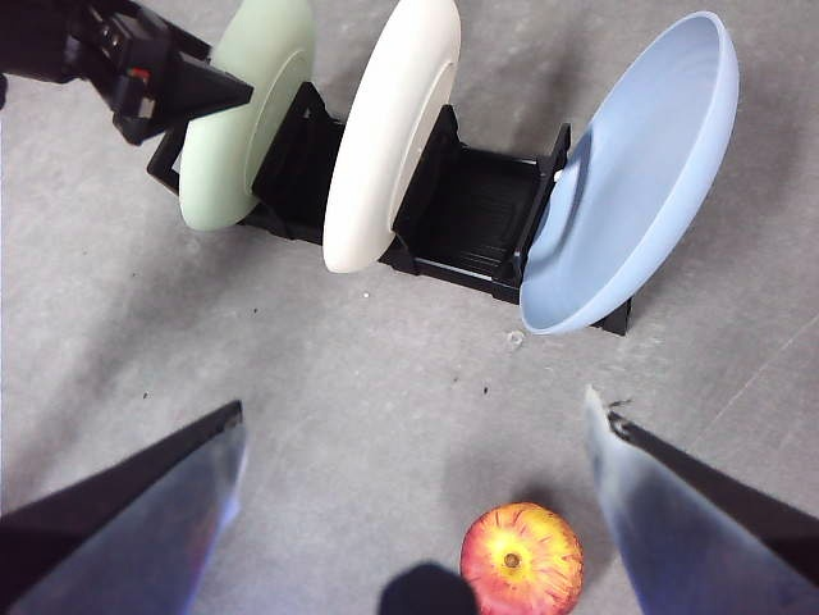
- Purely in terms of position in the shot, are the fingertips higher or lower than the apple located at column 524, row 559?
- The fingertips are higher in the shot.
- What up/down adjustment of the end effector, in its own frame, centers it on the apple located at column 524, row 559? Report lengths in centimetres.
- Shift 17.9 centimetres down.
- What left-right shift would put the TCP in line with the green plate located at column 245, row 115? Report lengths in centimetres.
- That's 11.8 centimetres to the left.
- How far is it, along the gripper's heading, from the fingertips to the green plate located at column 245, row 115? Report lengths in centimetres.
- About 30.1 centimetres, forward only.
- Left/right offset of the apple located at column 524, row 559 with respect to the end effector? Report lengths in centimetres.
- 5.9 centimetres to the right or so.
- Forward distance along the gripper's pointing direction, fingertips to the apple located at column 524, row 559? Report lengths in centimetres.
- 13.7 centimetres ahead.
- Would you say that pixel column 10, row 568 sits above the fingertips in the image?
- No.
